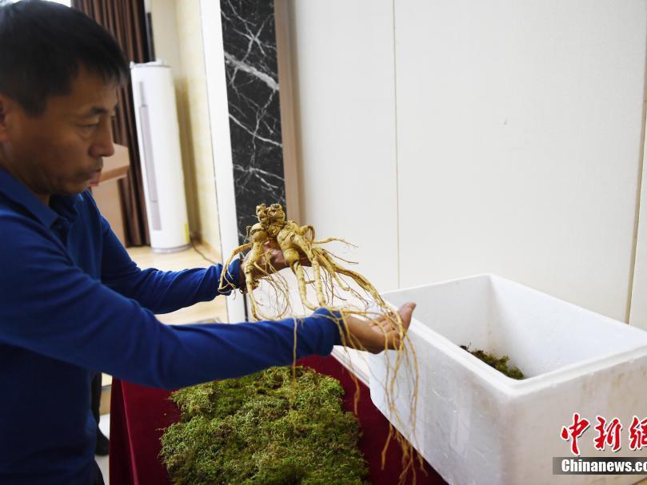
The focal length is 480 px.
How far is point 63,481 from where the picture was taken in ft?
2.91

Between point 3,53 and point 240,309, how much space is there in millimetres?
2176

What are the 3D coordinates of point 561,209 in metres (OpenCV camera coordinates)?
(0.58, -0.08, 1.15)

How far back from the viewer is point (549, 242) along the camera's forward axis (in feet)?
3.93

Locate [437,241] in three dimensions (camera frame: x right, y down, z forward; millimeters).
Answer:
(386, -3, 1603)

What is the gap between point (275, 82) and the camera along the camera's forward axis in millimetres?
2596

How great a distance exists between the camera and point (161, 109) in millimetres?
5029

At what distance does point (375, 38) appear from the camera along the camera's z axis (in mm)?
1833

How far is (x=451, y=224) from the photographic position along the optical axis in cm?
153

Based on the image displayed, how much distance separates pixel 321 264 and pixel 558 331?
0.56 metres

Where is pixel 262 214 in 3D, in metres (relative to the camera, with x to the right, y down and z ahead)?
(-0.15, -0.07, 1.20)

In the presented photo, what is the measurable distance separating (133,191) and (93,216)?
4.84 metres

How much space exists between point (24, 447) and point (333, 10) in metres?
2.00

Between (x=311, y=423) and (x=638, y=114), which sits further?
(x=311, y=423)

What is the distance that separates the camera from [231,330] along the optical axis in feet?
2.53

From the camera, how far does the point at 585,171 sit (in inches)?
42.6

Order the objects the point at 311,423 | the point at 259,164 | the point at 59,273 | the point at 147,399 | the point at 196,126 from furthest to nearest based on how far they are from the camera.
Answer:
the point at 196,126 → the point at 259,164 → the point at 147,399 → the point at 311,423 → the point at 59,273

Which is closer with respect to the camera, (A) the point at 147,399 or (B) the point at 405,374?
(B) the point at 405,374

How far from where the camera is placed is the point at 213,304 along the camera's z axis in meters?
3.47

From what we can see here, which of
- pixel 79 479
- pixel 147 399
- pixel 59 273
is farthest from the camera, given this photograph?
pixel 147 399

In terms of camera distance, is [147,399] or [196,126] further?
[196,126]

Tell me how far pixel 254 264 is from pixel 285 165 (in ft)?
5.39

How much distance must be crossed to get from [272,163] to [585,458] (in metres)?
2.14
